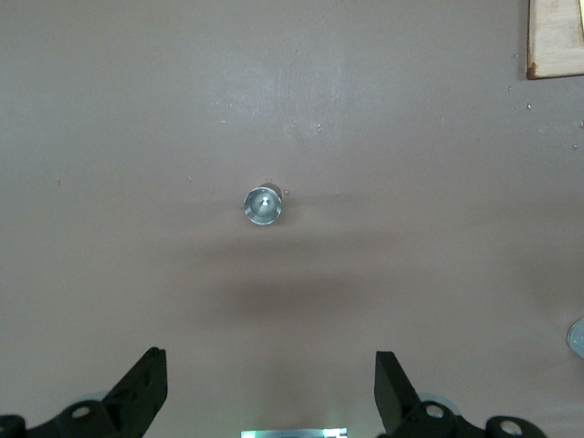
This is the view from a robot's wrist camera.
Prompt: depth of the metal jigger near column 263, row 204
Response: ~45.8 cm.

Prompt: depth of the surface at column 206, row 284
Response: ~59.3 cm.

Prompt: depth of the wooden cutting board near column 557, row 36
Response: ~50.4 cm.

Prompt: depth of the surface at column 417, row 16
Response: ~51.3 cm.

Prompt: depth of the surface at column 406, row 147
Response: ~55.1 cm.

